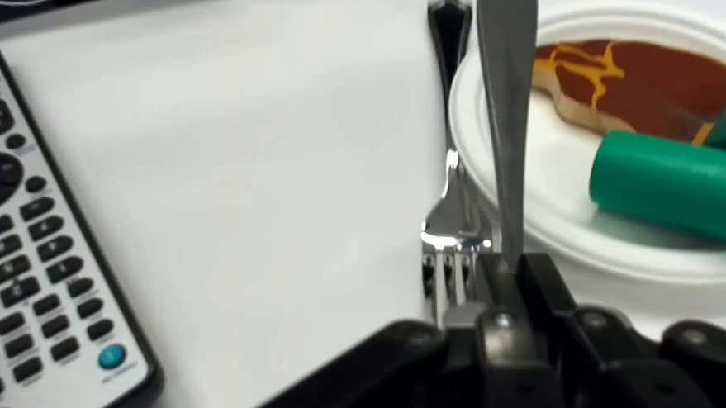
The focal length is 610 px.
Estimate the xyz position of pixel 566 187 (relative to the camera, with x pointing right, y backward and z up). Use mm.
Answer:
(78, -228, 7)

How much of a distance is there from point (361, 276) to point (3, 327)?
10.9 centimetres

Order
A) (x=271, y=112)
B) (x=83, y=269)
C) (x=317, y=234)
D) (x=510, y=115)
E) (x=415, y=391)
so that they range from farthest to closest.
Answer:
1. (x=271, y=112)
2. (x=317, y=234)
3. (x=83, y=269)
4. (x=510, y=115)
5. (x=415, y=391)

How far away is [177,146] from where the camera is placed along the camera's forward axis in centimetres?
25.6

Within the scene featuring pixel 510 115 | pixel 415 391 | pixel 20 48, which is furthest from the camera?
pixel 20 48

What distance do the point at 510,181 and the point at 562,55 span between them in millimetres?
116

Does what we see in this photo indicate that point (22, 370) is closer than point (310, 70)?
Yes

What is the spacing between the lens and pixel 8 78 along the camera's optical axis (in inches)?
10.15

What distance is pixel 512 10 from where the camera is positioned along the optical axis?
6.55 inches

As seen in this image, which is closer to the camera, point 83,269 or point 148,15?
point 83,269

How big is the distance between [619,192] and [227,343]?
141mm

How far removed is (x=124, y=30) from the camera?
12.06 inches

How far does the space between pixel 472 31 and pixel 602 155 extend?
0.11 m

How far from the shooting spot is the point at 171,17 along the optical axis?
311 mm

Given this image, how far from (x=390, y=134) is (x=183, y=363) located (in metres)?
0.12

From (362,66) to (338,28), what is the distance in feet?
0.10

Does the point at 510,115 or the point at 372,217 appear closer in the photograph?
the point at 510,115

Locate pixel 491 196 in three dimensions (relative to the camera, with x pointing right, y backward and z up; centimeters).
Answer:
(4.6, -21.7, 0.3)

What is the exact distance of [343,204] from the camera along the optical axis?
23.3 centimetres

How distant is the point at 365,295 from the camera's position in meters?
0.21

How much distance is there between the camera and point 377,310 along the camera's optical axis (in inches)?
8.05

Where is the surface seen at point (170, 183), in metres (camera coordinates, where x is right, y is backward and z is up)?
(-0.075, -0.244, 0.008)

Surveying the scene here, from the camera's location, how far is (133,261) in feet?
0.73
